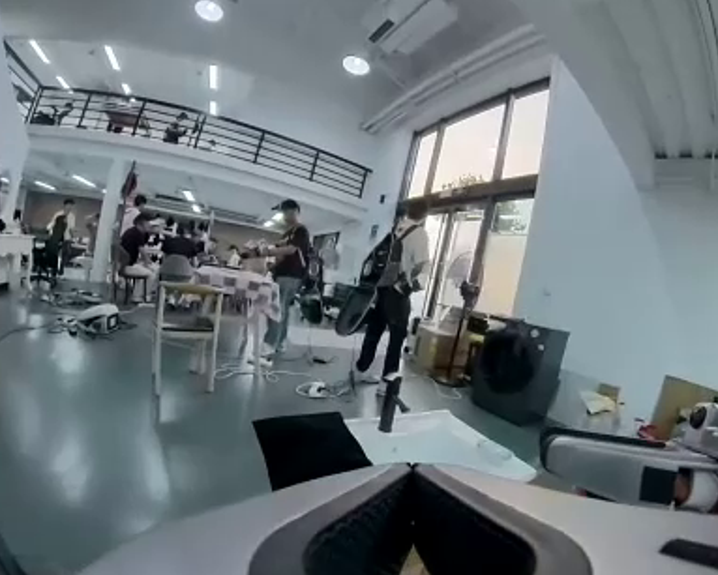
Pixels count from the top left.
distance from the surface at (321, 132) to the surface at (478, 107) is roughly 12 feet
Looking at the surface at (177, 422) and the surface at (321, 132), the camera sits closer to the surface at (177, 422).
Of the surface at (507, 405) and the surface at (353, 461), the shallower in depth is the surface at (353, 461).
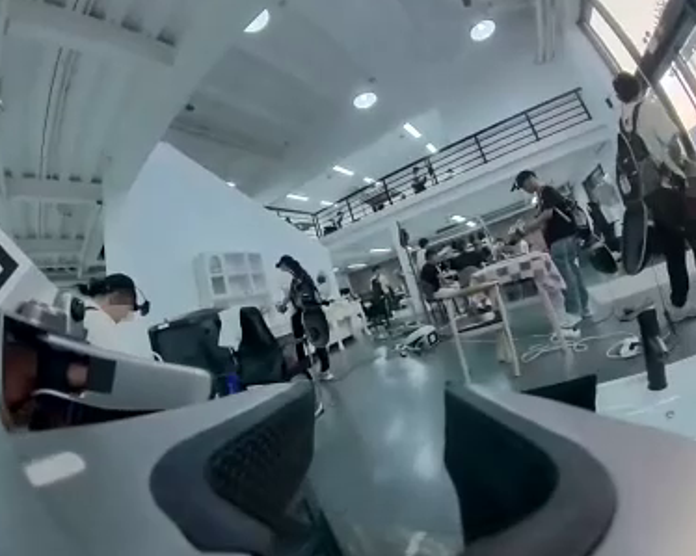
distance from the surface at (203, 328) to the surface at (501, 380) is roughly 7 feet
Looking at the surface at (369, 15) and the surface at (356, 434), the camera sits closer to the surface at (356, 434).
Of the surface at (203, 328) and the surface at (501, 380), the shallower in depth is the surface at (501, 380).
